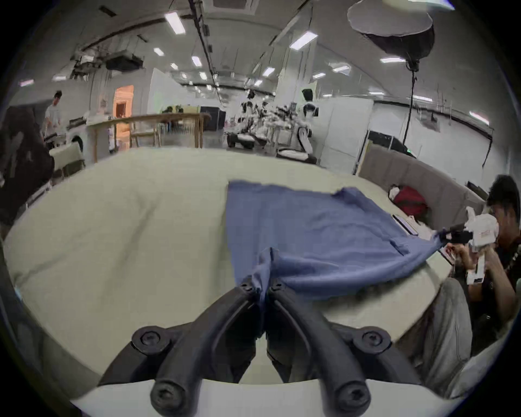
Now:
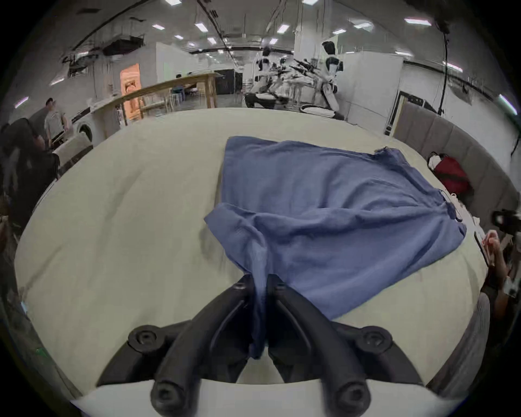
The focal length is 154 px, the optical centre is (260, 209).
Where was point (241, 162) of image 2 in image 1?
[239, 200]
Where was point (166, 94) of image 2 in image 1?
[155, 123]
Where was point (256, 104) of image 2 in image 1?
[236, 144]
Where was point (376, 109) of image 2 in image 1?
[346, 150]
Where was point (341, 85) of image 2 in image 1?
[315, 129]
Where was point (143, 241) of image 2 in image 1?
[183, 244]
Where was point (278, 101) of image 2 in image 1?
[257, 142]
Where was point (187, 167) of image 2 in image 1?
[201, 200]
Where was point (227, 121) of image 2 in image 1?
[220, 164]
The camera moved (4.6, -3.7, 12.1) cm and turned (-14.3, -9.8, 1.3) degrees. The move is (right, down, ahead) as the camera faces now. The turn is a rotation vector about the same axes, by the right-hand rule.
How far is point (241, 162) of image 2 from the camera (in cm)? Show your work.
Same point in image 1: (239, 200)
Lens distortion: small
Without the rotation = (239, 200) rotated by (14.3, 9.8, -1.3) degrees = (265, 160)
Parallax in x = 265 − 241 = 24 px
Pixels from centre = 265 − 260 = 5 px
Depth = (focal length × move right − pixels from centre × move ahead) / parallax = (154 × 4.6 − 5 × 12.1) / 24 = (708.4 − 60.5) / 24 = 647.9 / 24 = 27.0 cm
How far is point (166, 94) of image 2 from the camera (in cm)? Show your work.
Same point in image 1: (155, 123)
Lens distortion: too large to triangulate
Estimated depth ≈ 186.3 cm
